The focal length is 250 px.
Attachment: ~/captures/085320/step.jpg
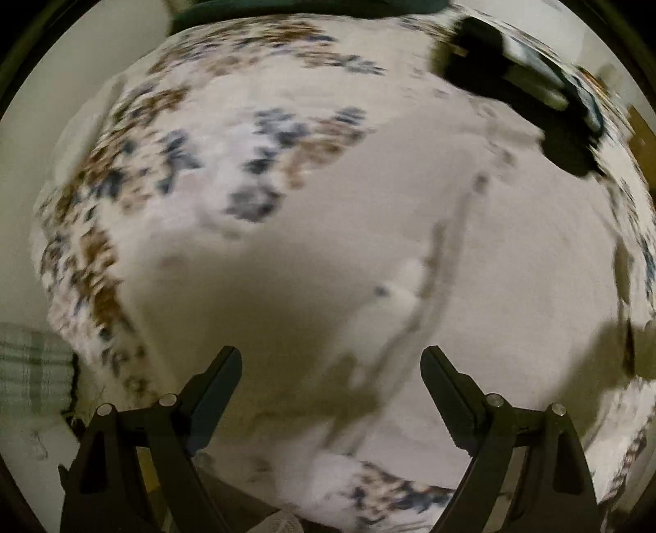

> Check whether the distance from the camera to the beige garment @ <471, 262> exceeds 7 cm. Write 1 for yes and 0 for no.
1
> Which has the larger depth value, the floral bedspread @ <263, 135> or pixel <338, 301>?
The floral bedspread @ <263, 135>
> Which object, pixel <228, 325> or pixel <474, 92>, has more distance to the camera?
Pixel <474, 92>
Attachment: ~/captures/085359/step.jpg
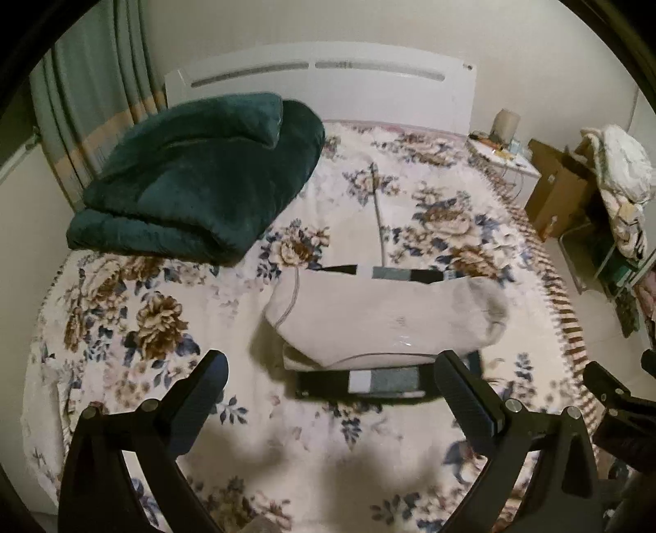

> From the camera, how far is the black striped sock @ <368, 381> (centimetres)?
29.3 cm
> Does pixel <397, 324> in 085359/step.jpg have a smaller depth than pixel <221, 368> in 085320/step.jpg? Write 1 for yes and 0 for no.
0
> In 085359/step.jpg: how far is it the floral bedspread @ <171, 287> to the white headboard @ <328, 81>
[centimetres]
115.3 cm
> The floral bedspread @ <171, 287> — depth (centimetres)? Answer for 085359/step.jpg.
47.5 cm
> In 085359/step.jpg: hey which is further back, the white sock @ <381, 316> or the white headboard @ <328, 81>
The white headboard
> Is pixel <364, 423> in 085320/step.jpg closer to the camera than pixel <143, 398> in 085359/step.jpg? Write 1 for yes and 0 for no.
1
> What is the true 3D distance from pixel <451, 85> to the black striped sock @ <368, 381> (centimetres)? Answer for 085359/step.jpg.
140.5 cm
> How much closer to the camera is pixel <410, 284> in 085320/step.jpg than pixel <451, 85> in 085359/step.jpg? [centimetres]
73.5 cm
